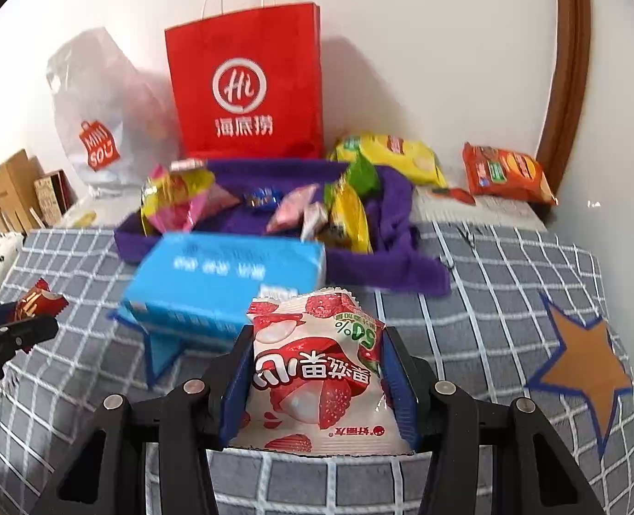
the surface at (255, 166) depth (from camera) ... 41 centimetres
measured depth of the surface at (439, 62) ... 38 centimetres
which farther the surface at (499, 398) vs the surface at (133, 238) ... the surface at (133, 238)
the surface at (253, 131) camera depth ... 39 centimetres
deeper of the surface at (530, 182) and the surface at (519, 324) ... the surface at (530, 182)
